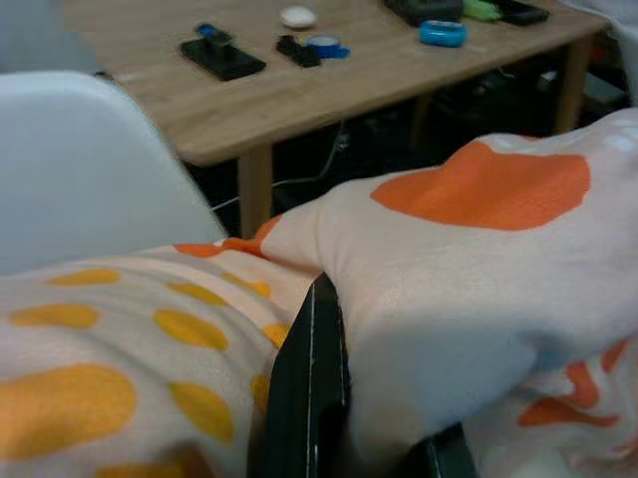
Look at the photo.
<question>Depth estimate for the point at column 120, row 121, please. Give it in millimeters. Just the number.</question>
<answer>365</answer>
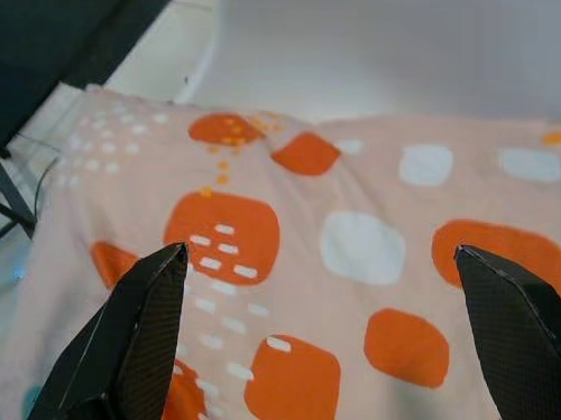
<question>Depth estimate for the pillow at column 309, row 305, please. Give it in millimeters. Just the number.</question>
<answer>287</answer>
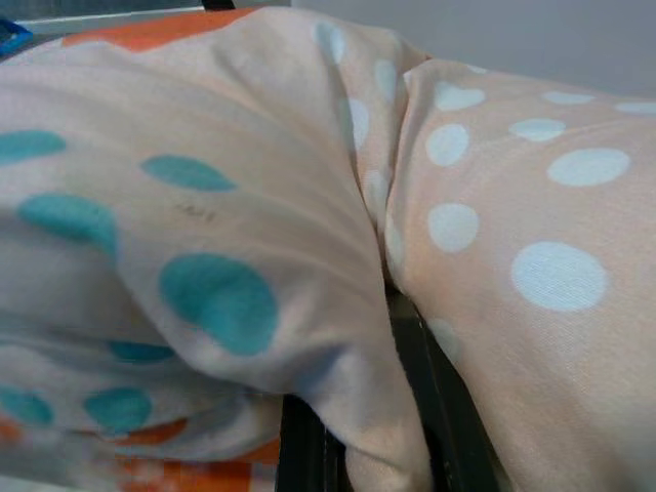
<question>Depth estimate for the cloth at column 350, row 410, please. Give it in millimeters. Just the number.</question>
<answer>61</answer>
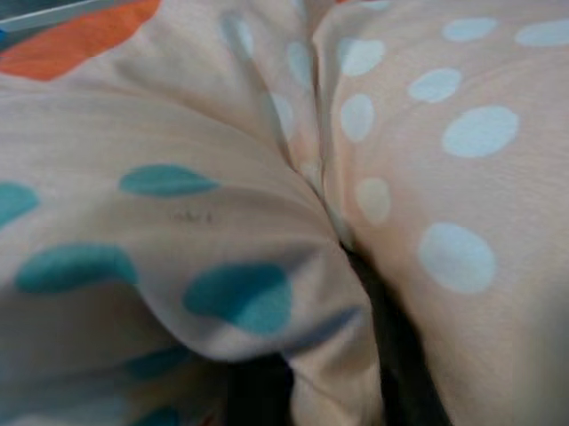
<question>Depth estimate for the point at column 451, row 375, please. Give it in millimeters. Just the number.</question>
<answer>65</answer>
